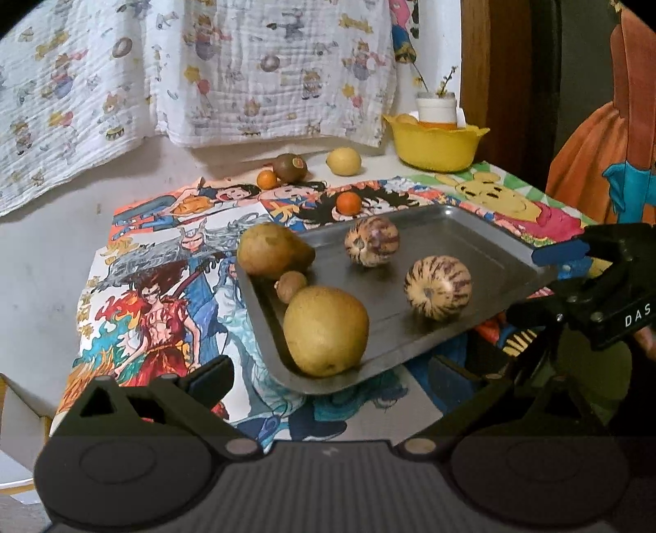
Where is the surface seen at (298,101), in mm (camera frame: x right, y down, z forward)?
(-60, -335, 484)

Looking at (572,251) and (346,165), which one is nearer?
(572,251)

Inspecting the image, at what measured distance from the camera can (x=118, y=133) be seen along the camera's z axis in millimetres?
350

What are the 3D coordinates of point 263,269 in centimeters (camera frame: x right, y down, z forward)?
(-5.9, -1.3, 26.0)

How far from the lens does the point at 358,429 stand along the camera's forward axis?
16.4 centimetres

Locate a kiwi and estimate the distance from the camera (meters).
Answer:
[290,167], 0.482 meters

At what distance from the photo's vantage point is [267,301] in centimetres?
25.5

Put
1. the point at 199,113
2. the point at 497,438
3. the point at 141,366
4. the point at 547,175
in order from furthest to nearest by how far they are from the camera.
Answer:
the point at 547,175
the point at 199,113
the point at 141,366
the point at 497,438

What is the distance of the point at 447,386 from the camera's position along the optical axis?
113 millimetres

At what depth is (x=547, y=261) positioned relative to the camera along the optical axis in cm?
22.8

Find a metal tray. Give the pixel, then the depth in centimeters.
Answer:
(484,246), 32.8 centimeters

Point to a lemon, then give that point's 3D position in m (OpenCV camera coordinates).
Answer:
(343, 161), at (0.023, -0.220, 0.514)

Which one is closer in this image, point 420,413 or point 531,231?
point 420,413

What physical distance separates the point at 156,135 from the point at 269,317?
0.424 metres

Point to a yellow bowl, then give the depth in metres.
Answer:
[435, 146], 0.500 metres

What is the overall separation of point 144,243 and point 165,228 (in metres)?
0.051

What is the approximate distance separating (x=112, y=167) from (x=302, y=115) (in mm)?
363

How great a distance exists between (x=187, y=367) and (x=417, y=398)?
167mm

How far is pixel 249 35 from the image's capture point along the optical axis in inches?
14.56

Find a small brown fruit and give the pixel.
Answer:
[290, 285]

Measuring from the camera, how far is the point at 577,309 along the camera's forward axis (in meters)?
0.127

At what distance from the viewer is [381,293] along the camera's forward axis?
26.8 cm
